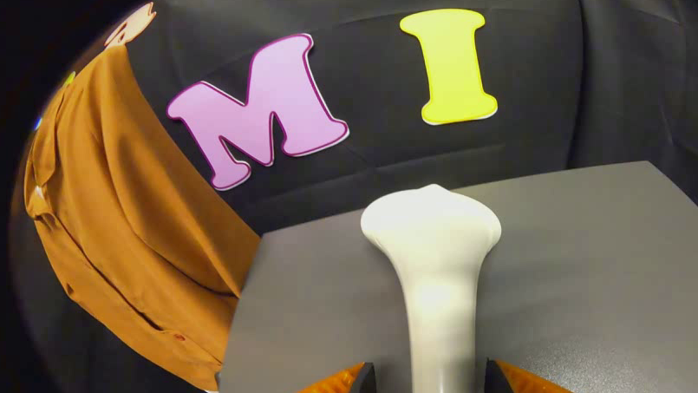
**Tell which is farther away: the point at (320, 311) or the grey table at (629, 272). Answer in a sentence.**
I think the point at (320, 311).

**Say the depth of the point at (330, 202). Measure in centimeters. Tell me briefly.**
Estimated at 69.7 cm.

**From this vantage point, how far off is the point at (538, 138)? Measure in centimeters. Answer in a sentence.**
The camera is 58.0 cm from the point at (538, 138).

